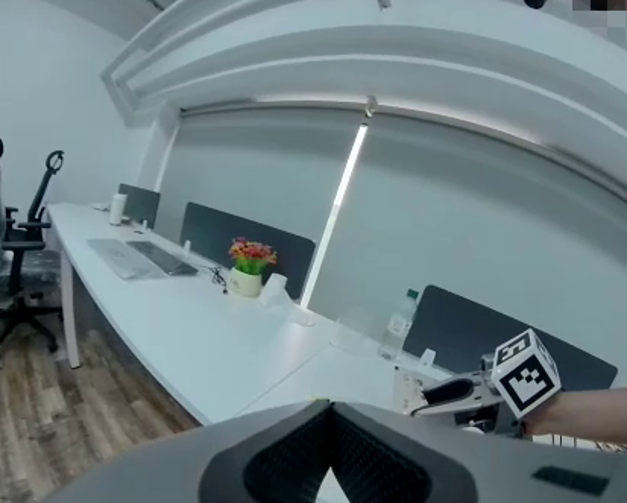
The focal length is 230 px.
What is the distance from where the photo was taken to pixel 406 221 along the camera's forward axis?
3.240ft

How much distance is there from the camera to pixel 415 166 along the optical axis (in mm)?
993

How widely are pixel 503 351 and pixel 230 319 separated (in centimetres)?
58.2

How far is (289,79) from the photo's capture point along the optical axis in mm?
1192

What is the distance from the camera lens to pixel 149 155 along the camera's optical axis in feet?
5.91

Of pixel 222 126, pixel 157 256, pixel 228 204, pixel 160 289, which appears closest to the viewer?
pixel 160 289

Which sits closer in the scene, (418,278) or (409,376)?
(409,376)

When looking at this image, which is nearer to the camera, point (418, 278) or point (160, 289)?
point (160, 289)

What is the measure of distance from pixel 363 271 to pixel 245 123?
1.29 meters

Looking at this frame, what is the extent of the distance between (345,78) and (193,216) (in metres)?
1.02

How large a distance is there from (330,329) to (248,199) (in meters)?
1.01

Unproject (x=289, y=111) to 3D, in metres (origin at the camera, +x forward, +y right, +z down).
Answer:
(1.352, -0.156, -0.868)

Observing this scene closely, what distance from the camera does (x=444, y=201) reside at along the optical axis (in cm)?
92.0

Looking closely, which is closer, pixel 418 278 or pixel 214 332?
pixel 214 332

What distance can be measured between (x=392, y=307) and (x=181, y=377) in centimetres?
87.9

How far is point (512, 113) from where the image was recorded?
721 millimetres

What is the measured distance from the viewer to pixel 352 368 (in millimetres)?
500

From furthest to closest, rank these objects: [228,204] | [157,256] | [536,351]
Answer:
[228,204] > [157,256] > [536,351]

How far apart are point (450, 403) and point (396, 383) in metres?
0.08

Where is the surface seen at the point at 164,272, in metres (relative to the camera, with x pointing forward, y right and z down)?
(0.707, -0.502, 0.058)

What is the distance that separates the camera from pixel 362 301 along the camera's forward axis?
3.409 ft

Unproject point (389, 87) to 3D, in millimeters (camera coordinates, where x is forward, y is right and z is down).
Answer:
(968, 341, -791)

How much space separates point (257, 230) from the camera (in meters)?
0.94
